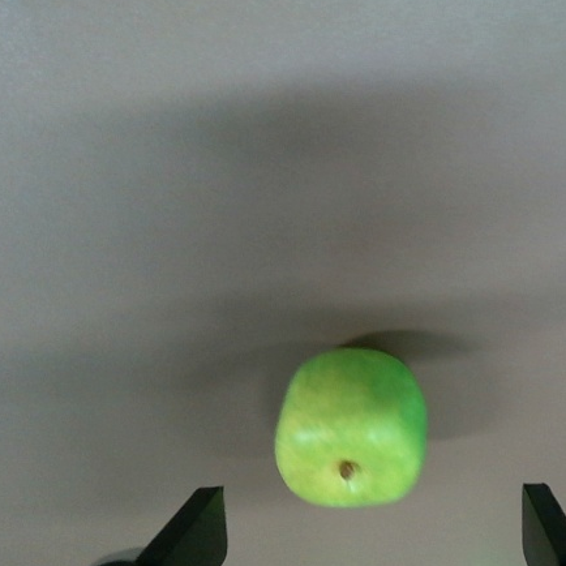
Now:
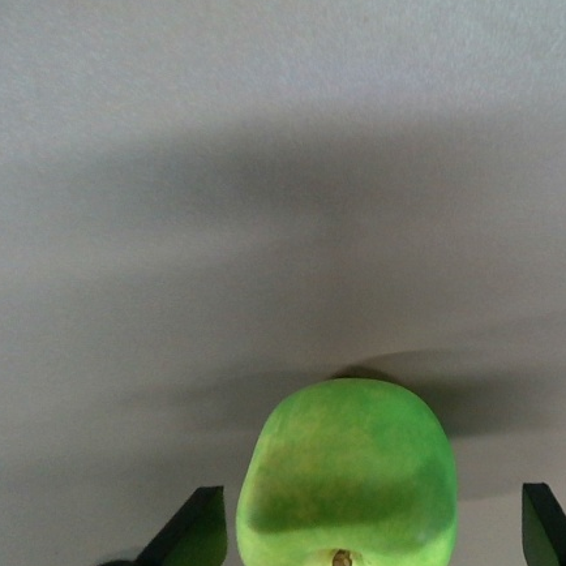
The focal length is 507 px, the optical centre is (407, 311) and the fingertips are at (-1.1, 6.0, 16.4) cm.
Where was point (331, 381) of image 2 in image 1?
[340, 349]
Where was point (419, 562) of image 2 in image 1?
[399, 470]
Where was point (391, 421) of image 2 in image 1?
[383, 378]
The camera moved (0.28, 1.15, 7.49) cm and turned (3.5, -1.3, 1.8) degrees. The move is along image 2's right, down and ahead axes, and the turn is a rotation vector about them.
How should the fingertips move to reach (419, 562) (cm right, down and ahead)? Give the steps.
In image 1: (399, 470)
Lens distortion: small
With the camera's turn undone = (399, 470) rotated by (-3.5, 1.3, -1.8) degrees = (416, 505)
Disparity in y = 505 - 562 = -57 px
Pixels from centre = 505 - 311 = 194 px
Depth = (focal length · move down - pixels from centre · move ahead) / disparity = (507 · 1.15 - 194 · 7.49) / (-57) = (583.05 - 1453.06) / (-57) = -870.01 / (-57) = 15.3 cm
Right of the camera = (x - centre x) · depth / focal length = (419 - 407) · 15.3 / 507 = 0.4 cm
Down from the camera = (y - centre y) · depth / focal length = (562 - 311) · 15.3 / 507 = 7.6 cm
From the fingertips = (right, down, depth) - fingertips = (0.4, 7.6, 15.3) - (-1.1, 6.0, 16.4) = (1.5, 1.6, -1.1) cm
Would the fingertips close on that exact spot? maybe
